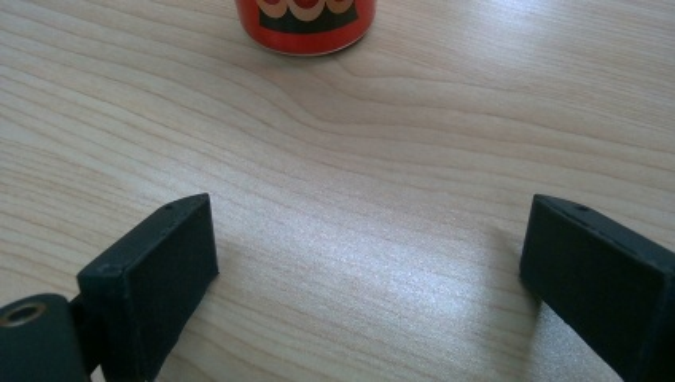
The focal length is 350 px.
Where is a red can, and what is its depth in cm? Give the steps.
Location: (298, 27)
Endpoints: (244, 27), (368, 27)
Size in the image = 368 - 244 = 124 px
Real size ~ 4.8 cm
Depth = focal length * real size / size in the image = 350 * 4.8 / 124 = 13.5 cm
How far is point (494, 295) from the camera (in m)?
0.10
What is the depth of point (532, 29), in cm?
14.7
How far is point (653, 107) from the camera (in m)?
0.13
